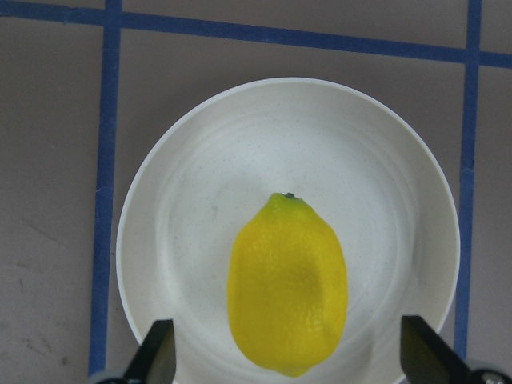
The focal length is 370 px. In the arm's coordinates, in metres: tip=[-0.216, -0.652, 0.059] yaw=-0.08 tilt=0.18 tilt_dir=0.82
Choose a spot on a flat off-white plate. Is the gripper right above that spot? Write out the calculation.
Flat off-white plate: pixel (200, 160)
Where the gripper would land: (281, 319)
Error right in the image ≈ -0.036 m
Error up in the image ≈ 0.079 m
Image right, in the arm's axes = (cos(yaw), sin(yaw)) = (cos(-0.08), sin(-0.08)) = (0.997, -0.080)
Image up, in the arm's axes = (-sin(yaw), cos(yaw)) = (0.080, 0.997)
Move = error right * image right + error up * image up = -0.036 * (0.997, -0.080) + 0.079 * (0.080, 0.997) = (-0.030, 0.082) m
Goal = tip + move = (-0.216, -0.652) + (-0.030, 0.082) = (-0.246, -0.570) m
Distance to move = sqrt((-0.030)^2 + 0.082^2) = 0.087 m
Lined up (within 0.02 m)? 0.087 >= 0.02, so no
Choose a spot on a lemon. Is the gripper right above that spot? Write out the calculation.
Lemon: pixel (288, 288)
Where the gripper would land: (281, 319)
Error right in the image ≈ 0.004 m
Error up in the image ≈ 0.014 m
Image right, in the arm's axes = (cos(yaw), sin(yaw)) = (cos(-0.08), sin(-0.08)) = (0.997, -0.080)
Image up, in the arm's axes = (-sin(yaw), cos(yaw)) = (0.080, 0.997)
Move = error right * image right + error up * image up = 0.004 * (0.997, -0.080) + 0.014 * (0.080, 0.997) = (0.005, 0.014) m
Goal = tip + move = (-0.216, -0.652) + (0.005, 0.014) = (-0.211, -0.638) m
Distance to move = sqrt(0.005^2 + 0.014^2) = 0.015 m
Lined up (within 0.02 m)? 0.015 < 0.02, so yes
